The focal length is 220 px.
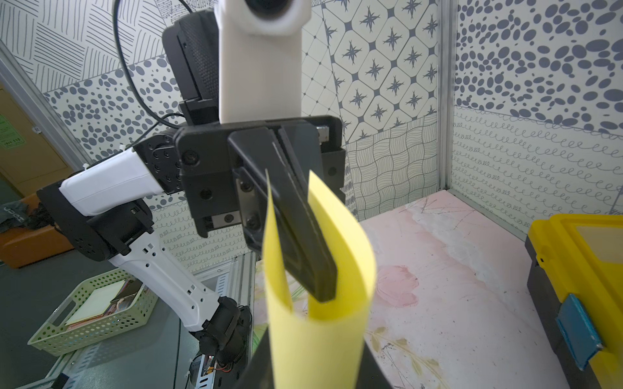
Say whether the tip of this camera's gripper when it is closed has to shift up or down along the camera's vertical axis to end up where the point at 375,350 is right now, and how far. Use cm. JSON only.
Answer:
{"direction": "down", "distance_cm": 25.4}

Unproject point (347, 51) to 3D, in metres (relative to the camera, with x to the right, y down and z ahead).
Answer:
(0.102, -0.343, 0.577)

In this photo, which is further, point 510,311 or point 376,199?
point 376,199

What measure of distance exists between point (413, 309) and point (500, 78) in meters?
0.54

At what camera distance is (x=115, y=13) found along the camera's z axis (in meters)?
0.42

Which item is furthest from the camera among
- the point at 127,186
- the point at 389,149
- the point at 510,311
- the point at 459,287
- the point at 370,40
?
the point at 389,149

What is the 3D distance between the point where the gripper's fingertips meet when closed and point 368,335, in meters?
0.46

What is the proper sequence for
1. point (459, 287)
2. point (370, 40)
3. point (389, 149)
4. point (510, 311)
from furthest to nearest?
point (389, 149), point (370, 40), point (459, 287), point (510, 311)

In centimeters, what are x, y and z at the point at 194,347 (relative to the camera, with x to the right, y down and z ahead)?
(-28.7, 37.0, 54.8)

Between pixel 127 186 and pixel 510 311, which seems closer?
pixel 127 186

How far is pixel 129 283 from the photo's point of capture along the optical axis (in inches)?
29.48

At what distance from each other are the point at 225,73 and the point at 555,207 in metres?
0.71

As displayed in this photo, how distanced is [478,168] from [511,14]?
14.01 inches

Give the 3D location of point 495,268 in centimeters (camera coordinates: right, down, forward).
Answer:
(43.6, 17.2, 50.6)

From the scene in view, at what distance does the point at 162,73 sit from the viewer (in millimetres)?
520

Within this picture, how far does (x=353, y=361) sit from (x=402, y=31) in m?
0.73

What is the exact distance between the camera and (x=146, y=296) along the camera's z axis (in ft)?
2.20

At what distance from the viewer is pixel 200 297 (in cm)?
43.5

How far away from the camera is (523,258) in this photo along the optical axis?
50.7 cm

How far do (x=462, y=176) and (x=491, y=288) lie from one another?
0.37 metres

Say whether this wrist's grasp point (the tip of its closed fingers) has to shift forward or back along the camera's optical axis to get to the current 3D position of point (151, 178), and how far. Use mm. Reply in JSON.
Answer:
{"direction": "forward", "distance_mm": 143}

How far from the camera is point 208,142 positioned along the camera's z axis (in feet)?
0.36

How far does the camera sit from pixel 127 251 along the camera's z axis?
352mm

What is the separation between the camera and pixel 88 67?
0.49 meters

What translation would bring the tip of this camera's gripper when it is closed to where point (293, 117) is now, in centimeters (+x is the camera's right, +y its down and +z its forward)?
(-1.0, -9.2, 4.0)

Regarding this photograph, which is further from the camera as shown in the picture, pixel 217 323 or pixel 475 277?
pixel 475 277

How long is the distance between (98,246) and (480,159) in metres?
0.90
